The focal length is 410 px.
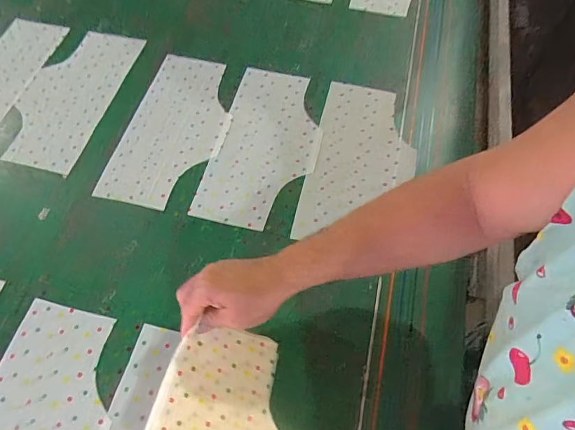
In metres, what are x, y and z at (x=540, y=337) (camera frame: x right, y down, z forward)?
(0.191, 0.094, 0.309)

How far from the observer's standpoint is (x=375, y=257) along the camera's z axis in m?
0.448

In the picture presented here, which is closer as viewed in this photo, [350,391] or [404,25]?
[350,391]

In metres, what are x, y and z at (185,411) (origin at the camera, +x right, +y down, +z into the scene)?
(-0.115, 0.222, 0.450)

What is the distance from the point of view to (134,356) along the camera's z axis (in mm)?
520

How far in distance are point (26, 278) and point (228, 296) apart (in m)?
0.331

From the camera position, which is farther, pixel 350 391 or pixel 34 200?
pixel 34 200

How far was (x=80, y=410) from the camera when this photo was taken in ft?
1.591

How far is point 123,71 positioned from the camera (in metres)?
0.773

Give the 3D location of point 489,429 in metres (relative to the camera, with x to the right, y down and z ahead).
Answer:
(0.179, 0.190, 0.357)

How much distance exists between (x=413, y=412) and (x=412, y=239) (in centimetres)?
22.3

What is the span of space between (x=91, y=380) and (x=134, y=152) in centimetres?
35.9

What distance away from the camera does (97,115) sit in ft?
2.376

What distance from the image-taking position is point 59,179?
2.139 feet

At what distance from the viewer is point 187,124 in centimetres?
70.7

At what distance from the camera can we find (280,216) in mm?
618

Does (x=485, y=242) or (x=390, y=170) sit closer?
(x=485, y=242)

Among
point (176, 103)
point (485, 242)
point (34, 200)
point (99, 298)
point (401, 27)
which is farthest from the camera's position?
point (401, 27)

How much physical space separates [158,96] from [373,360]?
57.9cm

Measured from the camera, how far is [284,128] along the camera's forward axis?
70.6cm

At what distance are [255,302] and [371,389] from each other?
0.193m

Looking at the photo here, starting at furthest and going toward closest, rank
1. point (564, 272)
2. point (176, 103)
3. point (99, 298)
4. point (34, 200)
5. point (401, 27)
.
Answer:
point (401, 27)
point (176, 103)
point (34, 200)
point (99, 298)
point (564, 272)

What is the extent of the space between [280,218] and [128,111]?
34.8cm
